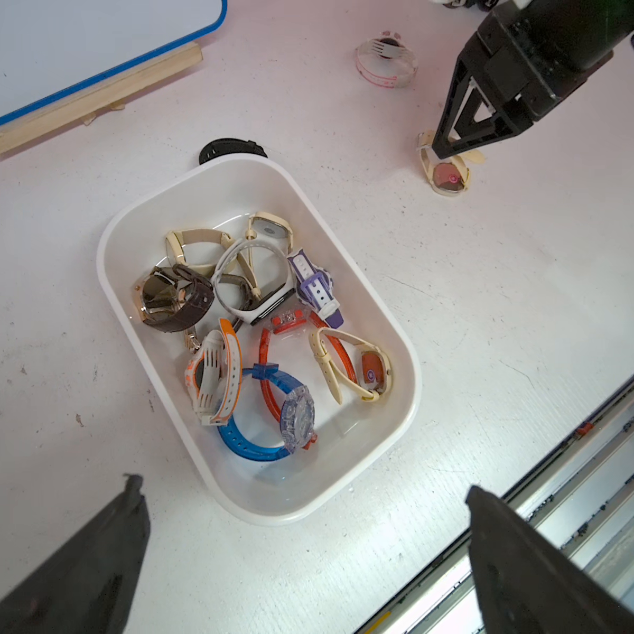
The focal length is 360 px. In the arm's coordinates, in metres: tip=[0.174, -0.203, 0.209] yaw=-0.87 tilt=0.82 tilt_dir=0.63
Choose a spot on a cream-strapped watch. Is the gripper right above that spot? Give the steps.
Cream-strapped watch: pixel (376, 373)
Going straight down, the gripper lands at: (285, 472)
Offset right in the image ≈ 0.072 m
Offset up in the image ≈ 0.070 m
Image right, in the arm's axes = (cos(yaw), sin(yaw)) = (cos(-0.87), sin(-0.87)) = (0.645, -0.764)
Image up, in the arm's axes = (-sin(yaw), cos(yaw)) = (0.764, 0.645)
Move = offset right × image right + offset up × image up = 0.072 × (0.645, -0.764) + 0.070 × (0.764, 0.645) = (0.100, -0.010) m
Target = tip + move = (0.174, -0.203) + (0.100, -0.010) = (0.274, -0.213) m
Length of the move = √(0.100² + (-0.010)²) = 0.100 m
Lined up (within 0.02 m)? 0.100 ≥ 0.02, so no
